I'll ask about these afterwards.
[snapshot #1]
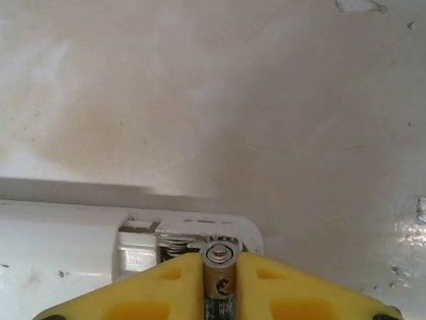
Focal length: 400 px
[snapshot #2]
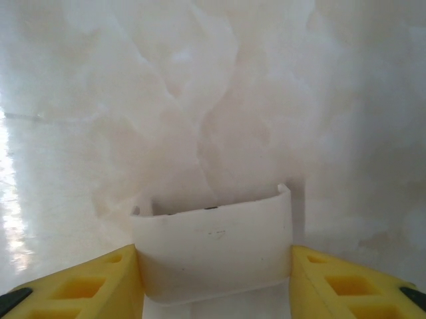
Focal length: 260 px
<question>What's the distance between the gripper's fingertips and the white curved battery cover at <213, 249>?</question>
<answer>1.1 cm</answer>
